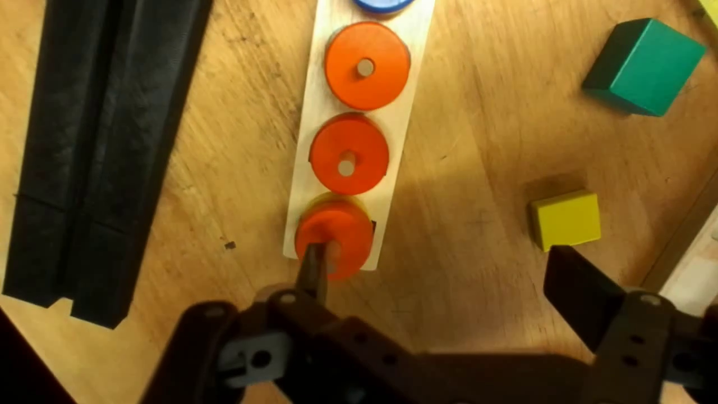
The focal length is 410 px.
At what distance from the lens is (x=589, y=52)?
0.675 feet

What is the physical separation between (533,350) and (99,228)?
0.859 feet

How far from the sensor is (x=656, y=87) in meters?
0.189

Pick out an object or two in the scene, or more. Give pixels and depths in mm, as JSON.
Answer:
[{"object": "wooden rack", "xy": [382, 208], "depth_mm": 217}, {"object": "end disc", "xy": [352, 233], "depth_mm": 189}]

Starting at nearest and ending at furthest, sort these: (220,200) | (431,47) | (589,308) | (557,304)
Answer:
1. (589,308)
2. (557,304)
3. (431,47)
4. (220,200)

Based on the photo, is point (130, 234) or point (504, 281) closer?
point (130, 234)

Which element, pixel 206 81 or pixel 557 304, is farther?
pixel 206 81

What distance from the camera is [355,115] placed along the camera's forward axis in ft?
0.634

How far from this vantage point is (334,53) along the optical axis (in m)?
0.174

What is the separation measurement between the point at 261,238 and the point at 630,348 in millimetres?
186

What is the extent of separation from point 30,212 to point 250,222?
0.110 meters

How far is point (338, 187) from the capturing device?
0.192 meters

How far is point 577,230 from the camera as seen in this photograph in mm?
223

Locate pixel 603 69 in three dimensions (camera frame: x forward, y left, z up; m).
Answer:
(0.199, -0.117, 0.065)

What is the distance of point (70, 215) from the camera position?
0.714ft

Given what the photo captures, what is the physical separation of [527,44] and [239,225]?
17.8cm

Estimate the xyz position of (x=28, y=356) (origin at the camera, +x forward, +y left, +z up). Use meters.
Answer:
(0.259, 0.209, -0.096)

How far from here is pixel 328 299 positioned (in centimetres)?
24.7
